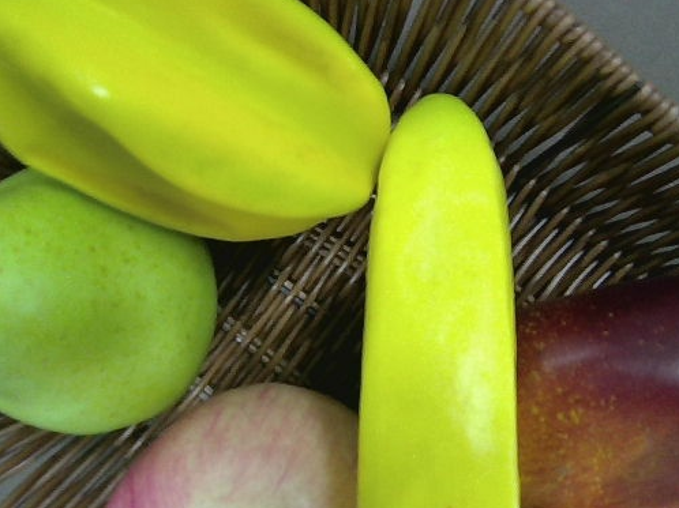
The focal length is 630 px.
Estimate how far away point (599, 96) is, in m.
0.172
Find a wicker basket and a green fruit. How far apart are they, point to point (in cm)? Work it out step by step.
Wicker basket: at (610, 158), depth ≈ 18.7 cm
Green fruit: at (79, 303), depth ≈ 14.2 cm
Difference in the image plane ≈ 14.1 cm
Depth difference = 18.7 − 14.2 = 4.5 cm
Distance = √(difference in the image plane² + depth difference²) = √(14.1² + 4.5²) = 14.8 cm
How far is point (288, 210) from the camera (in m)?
0.152
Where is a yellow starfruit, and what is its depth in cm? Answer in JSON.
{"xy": [175, 78], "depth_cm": 13.2}
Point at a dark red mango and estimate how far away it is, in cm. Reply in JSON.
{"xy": [664, 391], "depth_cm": 15.7}
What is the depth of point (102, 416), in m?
0.159
